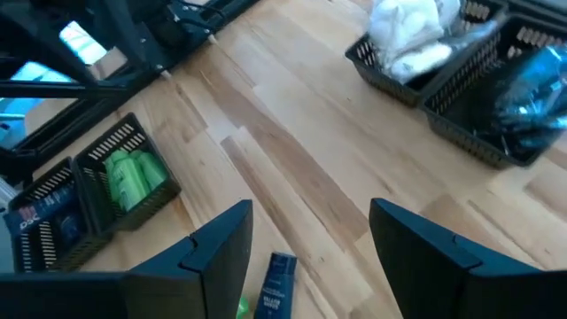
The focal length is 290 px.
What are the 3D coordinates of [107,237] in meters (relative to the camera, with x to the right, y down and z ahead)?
(-0.246, 0.104, 0.385)

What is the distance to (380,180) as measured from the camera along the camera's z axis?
334 mm

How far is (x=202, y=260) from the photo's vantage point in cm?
6.1

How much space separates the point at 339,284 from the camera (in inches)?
11.76

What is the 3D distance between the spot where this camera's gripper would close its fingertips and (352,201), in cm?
23.4

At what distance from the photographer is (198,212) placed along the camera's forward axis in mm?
385

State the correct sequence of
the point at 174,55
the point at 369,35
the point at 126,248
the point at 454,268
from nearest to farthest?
the point at 454,268
the point at 369,35
the point at 126,248
the point at 174,55

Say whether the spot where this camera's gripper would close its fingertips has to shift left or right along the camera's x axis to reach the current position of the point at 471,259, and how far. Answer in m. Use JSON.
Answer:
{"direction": "right", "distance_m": 0.029}

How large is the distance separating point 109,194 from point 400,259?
1.471 ft

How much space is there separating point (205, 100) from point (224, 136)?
0.088 metres

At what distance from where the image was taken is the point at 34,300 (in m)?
0.034

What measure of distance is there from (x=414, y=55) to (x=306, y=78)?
15.3cm

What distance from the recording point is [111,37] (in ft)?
0.677

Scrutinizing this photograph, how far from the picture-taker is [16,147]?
20.32 inches

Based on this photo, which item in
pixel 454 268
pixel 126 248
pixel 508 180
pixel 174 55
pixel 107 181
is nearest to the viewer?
pixel 454 268

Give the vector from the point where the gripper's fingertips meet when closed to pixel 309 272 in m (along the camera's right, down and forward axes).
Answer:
(0.012, 0.104, 0.203)

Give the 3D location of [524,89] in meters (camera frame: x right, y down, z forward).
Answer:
(0.223, -0.068, 0.270)

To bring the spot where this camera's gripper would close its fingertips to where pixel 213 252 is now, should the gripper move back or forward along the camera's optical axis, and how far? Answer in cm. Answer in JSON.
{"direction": "back", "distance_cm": 4.4}

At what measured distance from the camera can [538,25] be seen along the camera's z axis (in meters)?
0.303

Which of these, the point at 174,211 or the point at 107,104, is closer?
the point at 174,211

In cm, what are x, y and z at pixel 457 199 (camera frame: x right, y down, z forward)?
(17.7, 4.2, 30.1)

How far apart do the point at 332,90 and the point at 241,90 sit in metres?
0.148

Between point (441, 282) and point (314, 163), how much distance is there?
0.303 meters

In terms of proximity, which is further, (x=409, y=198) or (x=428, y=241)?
(x=409, y=198)

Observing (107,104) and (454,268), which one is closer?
(454,268)

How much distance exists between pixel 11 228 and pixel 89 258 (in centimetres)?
12.5

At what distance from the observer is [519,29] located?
315 mm
